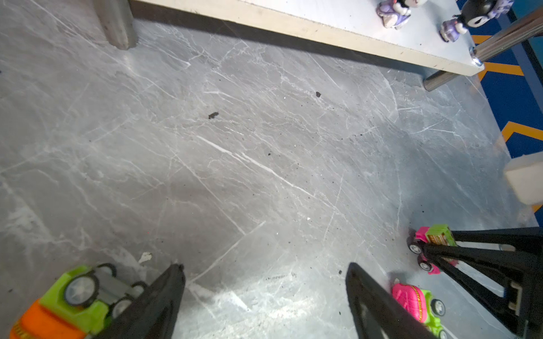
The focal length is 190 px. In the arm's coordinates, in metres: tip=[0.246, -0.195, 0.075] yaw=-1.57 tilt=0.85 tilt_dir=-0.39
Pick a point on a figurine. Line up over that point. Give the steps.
Figurine: at (479, 11)
Spot straight below the gripper: (230, 258)
Error right in the picture ~ 0.249 m
Error up in the picture ~ 0.244 m
Picture right, in the arm's axes = (cos(yaw), sin(yaw)) = (cos(-1.57), sin(-1.57)) = (0.001, -1.000)
Picture up, in the arm's axes = (-sin(yaw), cos(yaw)) = (1.000, 0.001)
Move = error right * picture right + error up * picture up = 0.249 * (0.001, -1.000) + 0.244 * (1.000, 0.001) = (0.244, -0.249) m
Target = tip + move = (0.246, -0.195) + (0.244, -0.249) = (0.490, -0.444) m
Length of the move = sqrt(0.244**2 + (-0.249)**2) = 0.349 m
Lined up to begin with (within 0.02 m)? 0.349 >= 0.02, so no
